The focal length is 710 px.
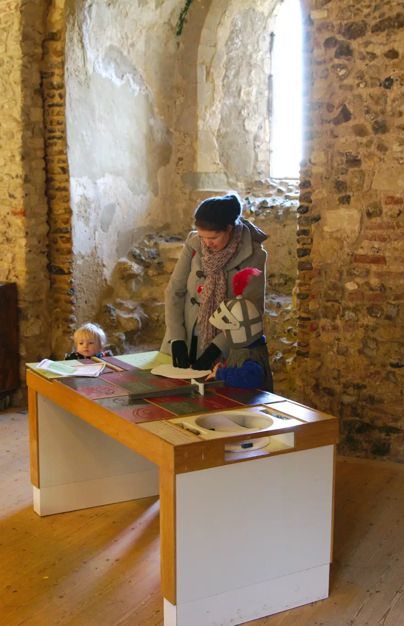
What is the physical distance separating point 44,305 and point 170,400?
9.64 ft

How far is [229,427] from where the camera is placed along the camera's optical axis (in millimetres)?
2710

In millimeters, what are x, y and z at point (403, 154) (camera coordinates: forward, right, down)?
(4102, 1168, -919)

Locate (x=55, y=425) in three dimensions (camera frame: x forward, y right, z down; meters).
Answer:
(3.58, -0.75, 0.57)

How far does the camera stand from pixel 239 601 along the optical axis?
260cm

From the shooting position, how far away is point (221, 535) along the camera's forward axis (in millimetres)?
2517

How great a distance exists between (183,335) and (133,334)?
87.1 inches

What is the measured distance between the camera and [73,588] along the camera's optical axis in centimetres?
290

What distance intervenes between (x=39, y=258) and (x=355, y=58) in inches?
111

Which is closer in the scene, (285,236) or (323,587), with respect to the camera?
(323,587)

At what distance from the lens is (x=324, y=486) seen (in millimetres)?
2723

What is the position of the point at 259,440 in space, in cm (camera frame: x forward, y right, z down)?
(265, 21, 48)

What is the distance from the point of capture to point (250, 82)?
21.2 feet

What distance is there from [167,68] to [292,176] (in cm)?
149

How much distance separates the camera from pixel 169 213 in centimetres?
653

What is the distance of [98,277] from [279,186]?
186cm

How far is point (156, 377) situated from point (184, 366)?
222mm

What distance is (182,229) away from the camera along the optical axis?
21.6ft

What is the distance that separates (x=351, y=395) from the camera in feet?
14.5

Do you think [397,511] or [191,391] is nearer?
[191,391]

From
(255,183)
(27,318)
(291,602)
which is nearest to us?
(291,602)

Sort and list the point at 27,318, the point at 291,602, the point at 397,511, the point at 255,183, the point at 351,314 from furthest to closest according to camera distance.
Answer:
1. the point at 255,183
2. the point at 27,318
3. the point at 351,314
4. the point at 397,511
5. the point at 291,602

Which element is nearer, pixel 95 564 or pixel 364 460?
pixel 95 564
